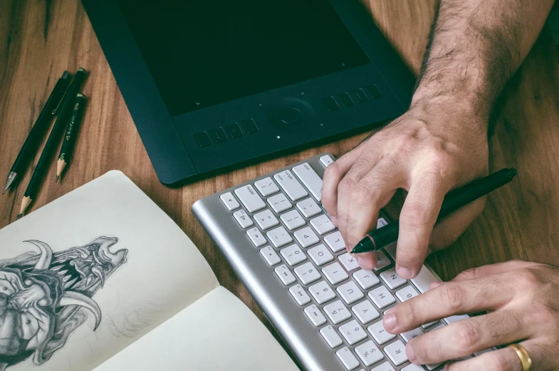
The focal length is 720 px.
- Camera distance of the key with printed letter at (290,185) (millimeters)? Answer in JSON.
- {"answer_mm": 552}
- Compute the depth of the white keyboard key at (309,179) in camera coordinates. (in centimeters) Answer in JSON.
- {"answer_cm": 55.9}
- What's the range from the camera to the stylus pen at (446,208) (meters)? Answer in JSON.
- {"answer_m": 0.530}
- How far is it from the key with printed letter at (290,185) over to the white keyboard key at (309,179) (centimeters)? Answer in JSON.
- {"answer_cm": 1.7}
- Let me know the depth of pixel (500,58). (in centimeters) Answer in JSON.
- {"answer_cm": 64.4}
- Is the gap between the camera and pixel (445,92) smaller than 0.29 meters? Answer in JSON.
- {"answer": false}
